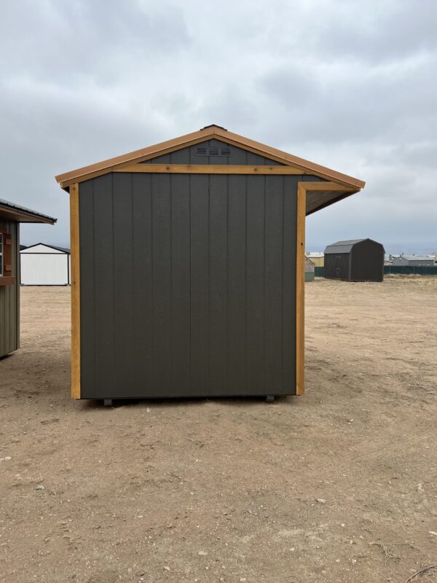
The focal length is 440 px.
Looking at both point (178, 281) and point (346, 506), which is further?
point (178, 281)

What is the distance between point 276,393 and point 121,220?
265 cm

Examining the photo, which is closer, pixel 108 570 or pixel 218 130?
pixel 108 570

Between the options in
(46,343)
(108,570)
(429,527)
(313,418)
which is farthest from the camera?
(46,343)

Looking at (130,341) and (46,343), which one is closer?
(130,341)

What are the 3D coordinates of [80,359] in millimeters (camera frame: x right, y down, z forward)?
(-1543, 761, 4926)

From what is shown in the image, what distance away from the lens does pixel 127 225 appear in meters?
4.91

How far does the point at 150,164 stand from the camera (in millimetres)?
4887

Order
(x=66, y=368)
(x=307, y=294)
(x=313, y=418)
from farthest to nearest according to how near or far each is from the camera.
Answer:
(x=307, y=294), (x=66, y=368), (x=313, y=418)

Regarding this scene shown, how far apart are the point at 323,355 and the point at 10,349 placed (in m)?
5.55

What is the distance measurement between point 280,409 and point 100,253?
2659 mm

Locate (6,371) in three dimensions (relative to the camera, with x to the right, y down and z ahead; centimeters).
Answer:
(-323, 121, 670)

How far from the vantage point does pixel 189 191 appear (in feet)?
16.2

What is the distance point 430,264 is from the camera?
222 feet

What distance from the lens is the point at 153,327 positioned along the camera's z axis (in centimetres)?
499

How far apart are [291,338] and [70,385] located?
3092mm

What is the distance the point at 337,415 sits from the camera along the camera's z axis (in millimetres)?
4855

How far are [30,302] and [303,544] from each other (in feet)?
54.3

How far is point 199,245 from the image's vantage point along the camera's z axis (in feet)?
16.4

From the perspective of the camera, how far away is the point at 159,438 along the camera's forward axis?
4.14 m

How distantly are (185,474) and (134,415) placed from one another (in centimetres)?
143

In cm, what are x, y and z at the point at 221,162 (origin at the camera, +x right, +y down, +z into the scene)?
(4, -145, 495)

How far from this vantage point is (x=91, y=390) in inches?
195
